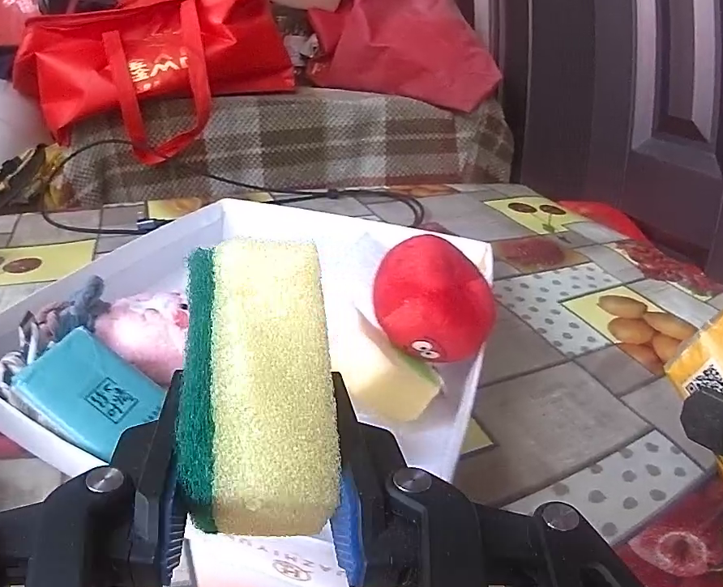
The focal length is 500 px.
| the spot at column 515, row 234-the spot at column 228, row 486 closer to camera | The spot at column 228, row 486 |
| distance from the spot at column 515, row 234 to the spot at column 477, row 154 | 29 cm |
| the spot at column 246, row 3-the spot at column 477, row 154 closer to camera | The spot at column 246, row 3 |
| nearer to lens (the spot at column 391, row 192 / the spot at column 326, row 37) | The spot at column 391, row 192 |
